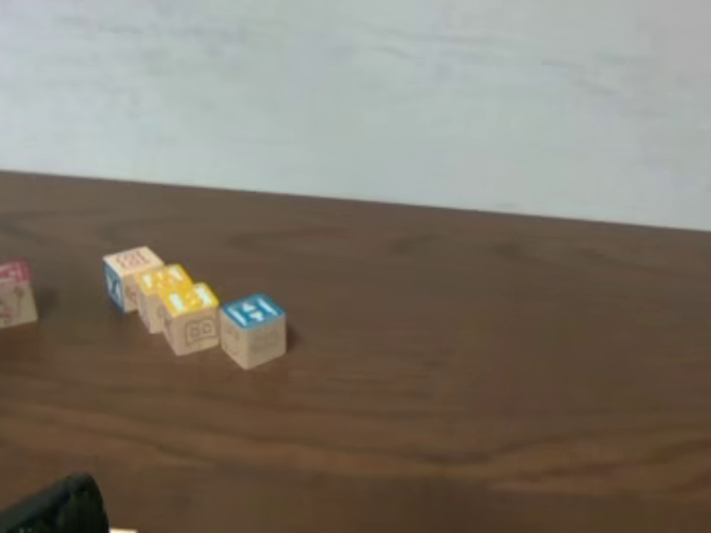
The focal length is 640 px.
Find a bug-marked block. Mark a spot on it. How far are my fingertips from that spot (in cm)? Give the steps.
Where the fingertips would meet: pixel (407, 526), depth ≈ 9.5 cm
Bug-marked block: pixel (253, 320), depth ≈ 37.7 cm
Forward = object depth − fingertip depth = 37.7 − 9.5 = 28.2 cm
Right of the fingertips ≈ -9.1 cm
Down from the fingertips ≈ -1.8 cm
Straight-line distance = √(forward² + right² + down²) = √(28.2² + (-9.1)² + (-1.8)²) = 29.7 cm
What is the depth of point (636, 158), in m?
0.594
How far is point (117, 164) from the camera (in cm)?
60.3
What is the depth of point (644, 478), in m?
0.337
